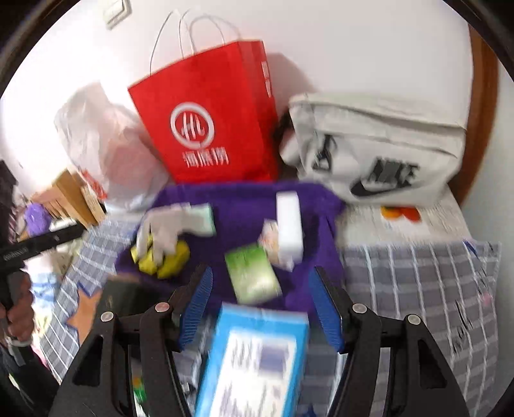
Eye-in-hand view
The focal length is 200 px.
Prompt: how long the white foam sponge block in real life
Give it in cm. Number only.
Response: 9.3

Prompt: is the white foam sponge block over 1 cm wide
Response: yes

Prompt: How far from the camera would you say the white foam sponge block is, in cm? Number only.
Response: 26.2

